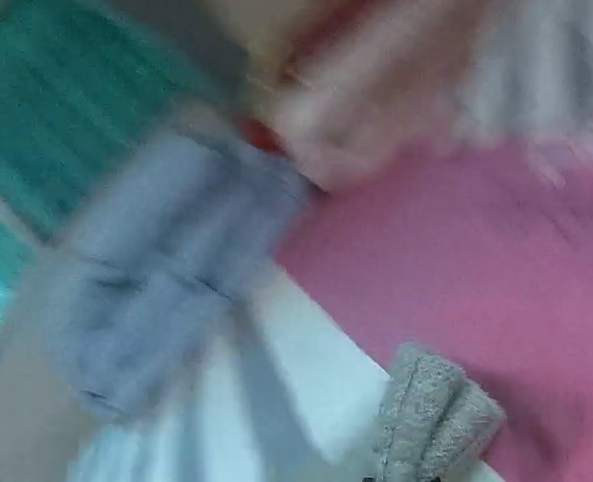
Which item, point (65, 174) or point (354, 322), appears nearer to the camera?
point (354, 322)

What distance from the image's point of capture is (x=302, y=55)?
81.7 centimetres

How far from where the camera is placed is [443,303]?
0.331 m

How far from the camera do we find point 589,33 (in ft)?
1.259

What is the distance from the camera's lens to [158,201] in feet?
2.778

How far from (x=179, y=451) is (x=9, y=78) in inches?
68.99

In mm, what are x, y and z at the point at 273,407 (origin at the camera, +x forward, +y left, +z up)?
(412, 20, -130)

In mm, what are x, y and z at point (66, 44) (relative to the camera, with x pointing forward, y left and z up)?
(1756, 861, 744)

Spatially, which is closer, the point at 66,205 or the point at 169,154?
the point at 169,154

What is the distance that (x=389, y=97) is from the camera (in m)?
0.819

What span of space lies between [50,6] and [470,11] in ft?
5.281

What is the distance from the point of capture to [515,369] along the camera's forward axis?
0.231m

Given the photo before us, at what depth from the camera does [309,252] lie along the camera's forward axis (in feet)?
2.270

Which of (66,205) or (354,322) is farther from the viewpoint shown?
(66,205)

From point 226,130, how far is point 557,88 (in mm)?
579

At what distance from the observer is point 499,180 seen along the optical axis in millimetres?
416

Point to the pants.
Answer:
[431, 415]

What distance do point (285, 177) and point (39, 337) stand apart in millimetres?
1255
